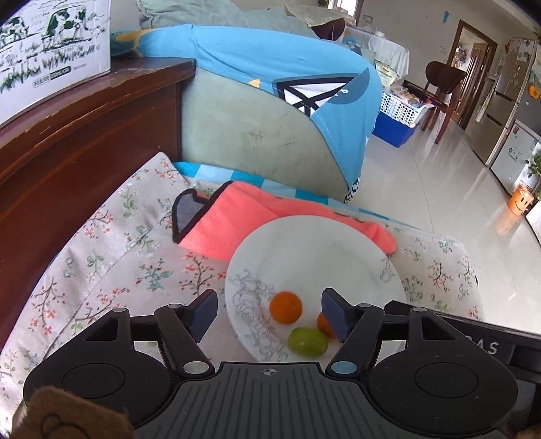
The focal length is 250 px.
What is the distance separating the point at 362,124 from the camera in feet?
1.068

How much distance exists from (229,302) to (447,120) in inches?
97.92

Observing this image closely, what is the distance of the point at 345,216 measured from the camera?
0.356m

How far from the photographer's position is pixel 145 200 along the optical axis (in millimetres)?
309

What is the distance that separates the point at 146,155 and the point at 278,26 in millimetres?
1098

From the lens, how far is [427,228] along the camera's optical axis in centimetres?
95.7

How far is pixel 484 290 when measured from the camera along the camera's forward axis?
768mm

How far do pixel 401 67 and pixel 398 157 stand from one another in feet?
3.619

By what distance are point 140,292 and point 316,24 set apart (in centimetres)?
193.1

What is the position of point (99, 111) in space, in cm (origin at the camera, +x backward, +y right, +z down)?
(-19.7, -18.0, -12.8)

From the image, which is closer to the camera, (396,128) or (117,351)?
(117,351)

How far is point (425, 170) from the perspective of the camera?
140.2 cm

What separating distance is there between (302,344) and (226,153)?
0.338 meters

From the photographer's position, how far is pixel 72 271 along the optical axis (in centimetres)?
20.7

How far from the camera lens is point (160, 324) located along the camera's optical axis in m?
0.083

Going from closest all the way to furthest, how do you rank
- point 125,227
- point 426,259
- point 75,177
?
point 75,177 < point 125,227 < point 426,259

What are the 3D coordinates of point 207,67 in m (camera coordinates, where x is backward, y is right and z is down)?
(-0.325, -0.099, -0.260)

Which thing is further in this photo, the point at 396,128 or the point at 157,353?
the point at 396,128

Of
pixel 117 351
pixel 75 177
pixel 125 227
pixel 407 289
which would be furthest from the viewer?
pixel 407 289

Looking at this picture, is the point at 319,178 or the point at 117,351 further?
the point at 319,178

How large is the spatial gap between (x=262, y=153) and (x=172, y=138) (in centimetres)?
15.8

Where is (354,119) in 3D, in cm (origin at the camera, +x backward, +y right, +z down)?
(-32.0, 11.8, -16.2)

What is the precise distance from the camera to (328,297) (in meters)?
0.128
